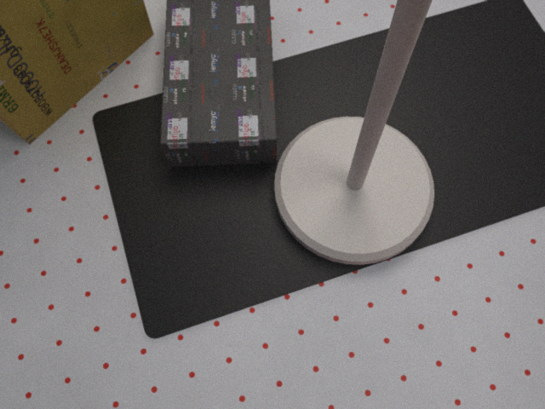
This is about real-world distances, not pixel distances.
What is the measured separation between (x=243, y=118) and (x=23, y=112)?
0.184 m

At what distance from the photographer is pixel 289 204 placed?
43.7 cm

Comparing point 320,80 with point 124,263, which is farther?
point 320,80

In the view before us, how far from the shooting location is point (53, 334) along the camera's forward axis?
0.418m

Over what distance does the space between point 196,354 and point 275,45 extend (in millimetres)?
296

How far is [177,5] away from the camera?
0.487 metres

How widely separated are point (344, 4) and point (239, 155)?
0.206 metres

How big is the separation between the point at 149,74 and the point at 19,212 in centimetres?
17.1

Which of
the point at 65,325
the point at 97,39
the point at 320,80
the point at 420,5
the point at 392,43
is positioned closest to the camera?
the point at 420,5

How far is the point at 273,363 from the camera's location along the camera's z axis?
0.409 m

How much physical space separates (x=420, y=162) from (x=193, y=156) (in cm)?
18.9

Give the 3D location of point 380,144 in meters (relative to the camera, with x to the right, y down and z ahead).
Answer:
(0.091, -0.051, 0.458)

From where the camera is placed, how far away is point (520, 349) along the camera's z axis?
41.2cm

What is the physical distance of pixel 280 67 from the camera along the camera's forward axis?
0.510 metres

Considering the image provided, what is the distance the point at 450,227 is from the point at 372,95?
179 mm

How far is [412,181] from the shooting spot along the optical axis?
44.4 centimetres

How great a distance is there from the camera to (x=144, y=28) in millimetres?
511

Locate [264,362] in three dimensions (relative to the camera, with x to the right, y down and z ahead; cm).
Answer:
(-0.6, 11.9, 40.9)

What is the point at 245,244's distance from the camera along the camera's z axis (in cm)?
44.3

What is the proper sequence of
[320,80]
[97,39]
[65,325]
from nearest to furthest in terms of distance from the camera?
1. [65,325]
2. [97,39]
3. [320,80]

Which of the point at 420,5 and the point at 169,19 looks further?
the point at 169,19

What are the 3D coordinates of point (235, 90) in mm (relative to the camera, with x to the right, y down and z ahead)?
(-31, -95, 452)

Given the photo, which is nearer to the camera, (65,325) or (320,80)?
(65,325)
